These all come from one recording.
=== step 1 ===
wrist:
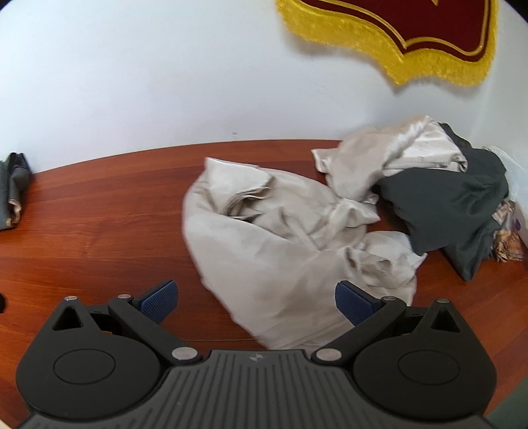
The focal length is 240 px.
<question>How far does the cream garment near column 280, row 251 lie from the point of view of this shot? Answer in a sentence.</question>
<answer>The picture puts the cream garment near column 280, row 251 at a depth of 328 millimeters.</answer>
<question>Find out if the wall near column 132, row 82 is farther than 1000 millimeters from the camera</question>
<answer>No.</answer>
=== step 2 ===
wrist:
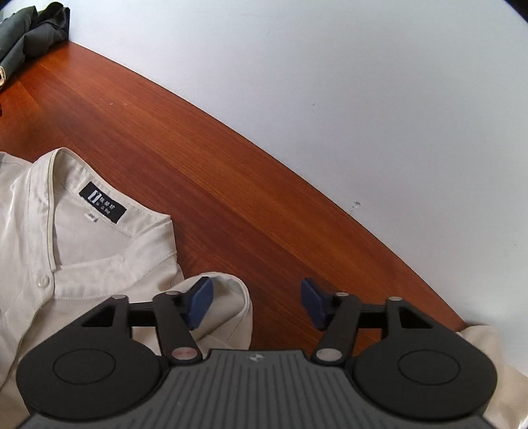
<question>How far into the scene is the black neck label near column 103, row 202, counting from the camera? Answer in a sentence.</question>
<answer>The estimated depth of the black neck label near column 103, row 202 from the camera is 202 millimeters.</answer>
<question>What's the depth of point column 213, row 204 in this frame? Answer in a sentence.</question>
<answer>The distance between the camera and point column 213, row 204 comes out to 239 millimeters.</answer>
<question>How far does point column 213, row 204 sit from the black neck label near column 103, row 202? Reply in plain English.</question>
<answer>Straight-line distance, the black neck label near column 103, row 202 to point column 213, row 204: 110 millimeters.</answer>
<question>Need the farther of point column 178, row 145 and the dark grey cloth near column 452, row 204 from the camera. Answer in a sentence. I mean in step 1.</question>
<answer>Of the pair point column 178, row 145 and the dark grey cloth near column 452, row 204, the one farther out is point column 178, row 145.</answer>
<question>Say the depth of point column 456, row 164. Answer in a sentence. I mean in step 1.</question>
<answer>The z-distance from the camera to point column 456, row 164 is 322 millimeters.</answer>
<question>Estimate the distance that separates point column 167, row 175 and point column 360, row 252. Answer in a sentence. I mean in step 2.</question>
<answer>A string stretched from point column 167, row 175 to point column 360, row 252 would measure 236 millimeters.</answer>
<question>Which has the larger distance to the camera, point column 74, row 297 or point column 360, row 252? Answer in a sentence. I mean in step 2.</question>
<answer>Measured from the camera, the farther of point column 74, row 297 and point column 360, row 252 is point column 360, row 252.</answer>
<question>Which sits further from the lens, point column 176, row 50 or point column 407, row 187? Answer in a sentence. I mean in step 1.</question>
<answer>Depth comparison of point column 407, row 187 and point column 176, row 50: the farther is point column 176, row 50.</answer>
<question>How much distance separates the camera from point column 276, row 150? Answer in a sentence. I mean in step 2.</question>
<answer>From where the picture was taken, point column 276, row 150 is about 295 millimeters away.</answer>
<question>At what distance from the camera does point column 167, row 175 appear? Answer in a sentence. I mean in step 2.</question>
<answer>From the lens, point column 167, row 175 is about 238 millimeters away.</answer>
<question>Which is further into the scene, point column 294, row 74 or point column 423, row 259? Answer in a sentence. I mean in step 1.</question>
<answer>Of point column 294, row 74 and point column 423, row 259, the one farther from the camera is point column 294, row 74.</answer>
